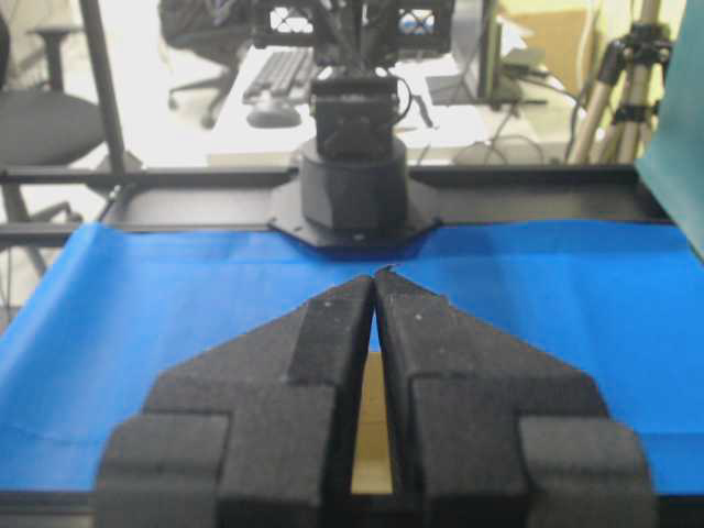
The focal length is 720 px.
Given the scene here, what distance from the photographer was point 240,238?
65.3 centimetres

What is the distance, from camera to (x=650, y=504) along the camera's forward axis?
7.6 cm

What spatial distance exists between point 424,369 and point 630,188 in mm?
693

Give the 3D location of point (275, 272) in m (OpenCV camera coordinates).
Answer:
(-0.061, -0.003, 0.602)

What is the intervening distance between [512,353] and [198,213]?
64.3cm

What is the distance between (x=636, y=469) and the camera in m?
0.076

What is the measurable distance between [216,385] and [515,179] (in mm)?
681

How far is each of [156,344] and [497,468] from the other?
0.467 metres

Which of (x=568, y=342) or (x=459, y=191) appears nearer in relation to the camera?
(x=568, y=342)

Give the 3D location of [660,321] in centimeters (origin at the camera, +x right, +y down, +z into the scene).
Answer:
(22.4, 3.3, 50.6)

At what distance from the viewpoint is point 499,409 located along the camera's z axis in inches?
3.28

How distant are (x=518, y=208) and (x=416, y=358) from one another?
0.612m

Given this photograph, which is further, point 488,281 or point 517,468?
point 488,281

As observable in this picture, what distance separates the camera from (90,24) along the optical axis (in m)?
0.692

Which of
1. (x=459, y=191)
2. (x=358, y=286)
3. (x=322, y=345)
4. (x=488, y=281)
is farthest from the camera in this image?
(x=459, y=191)

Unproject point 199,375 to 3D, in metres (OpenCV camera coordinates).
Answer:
(-0.020, 0.013, 0.095)

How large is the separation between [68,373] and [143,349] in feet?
0.173

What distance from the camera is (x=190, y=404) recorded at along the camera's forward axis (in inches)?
3.34

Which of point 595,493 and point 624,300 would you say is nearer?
point 595,493

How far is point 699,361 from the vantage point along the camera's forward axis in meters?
0.468

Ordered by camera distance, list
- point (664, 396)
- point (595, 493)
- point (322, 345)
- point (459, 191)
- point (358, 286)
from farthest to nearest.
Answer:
1. point (459, 191)
2. point (664, 396)
3. point (358, 286)
4. point (322, 345)
5. point (595, 493)

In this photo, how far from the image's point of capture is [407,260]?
0.575 m

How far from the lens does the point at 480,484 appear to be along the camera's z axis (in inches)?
3.11
